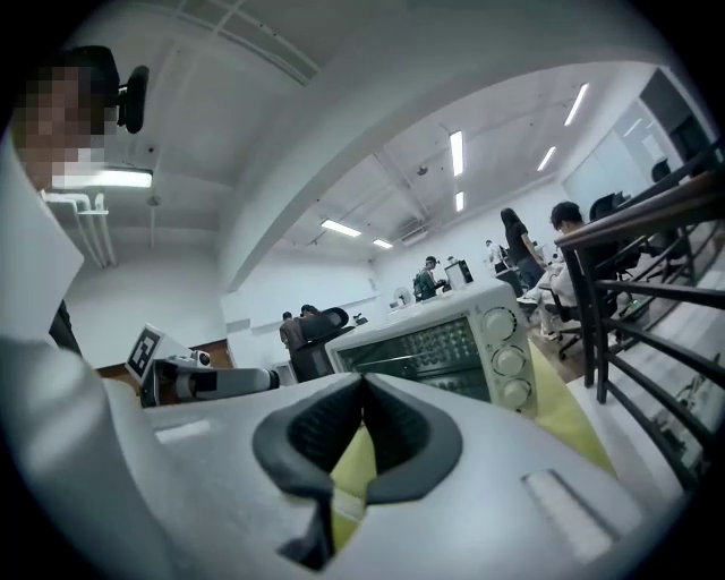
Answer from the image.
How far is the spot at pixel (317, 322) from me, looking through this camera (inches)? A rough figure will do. 38 in.
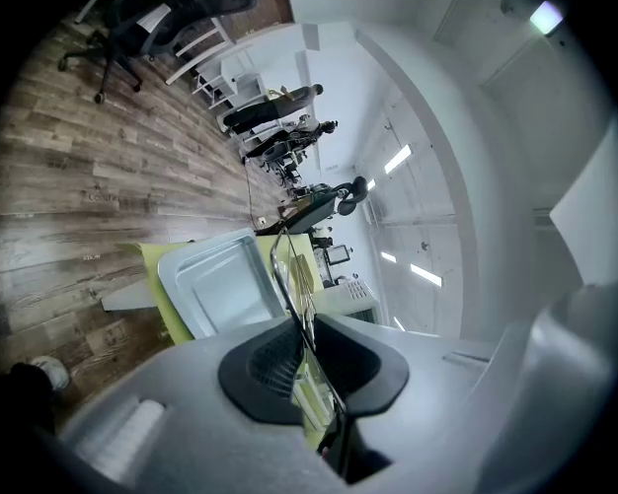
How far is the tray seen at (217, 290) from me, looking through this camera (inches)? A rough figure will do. 8 in.
